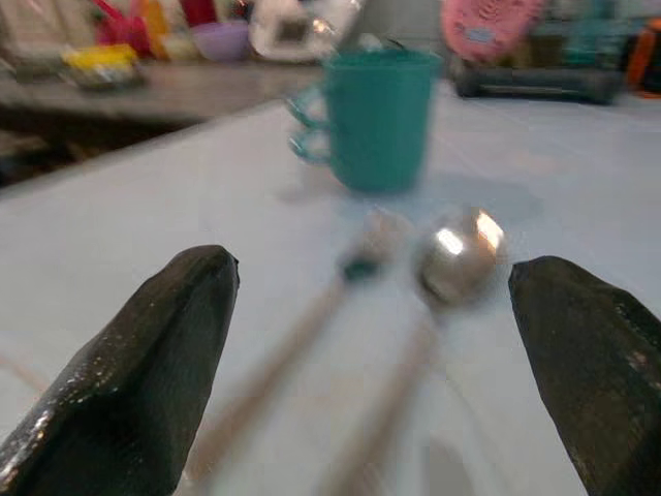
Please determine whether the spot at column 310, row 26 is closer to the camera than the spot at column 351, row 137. No
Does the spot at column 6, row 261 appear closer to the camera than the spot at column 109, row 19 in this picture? Yes
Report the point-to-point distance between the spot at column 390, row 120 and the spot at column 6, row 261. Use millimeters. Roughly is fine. 252
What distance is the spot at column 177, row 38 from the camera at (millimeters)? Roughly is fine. 1055
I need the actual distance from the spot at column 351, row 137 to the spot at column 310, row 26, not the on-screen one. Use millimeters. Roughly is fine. 713
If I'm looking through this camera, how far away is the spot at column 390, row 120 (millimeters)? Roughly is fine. 269
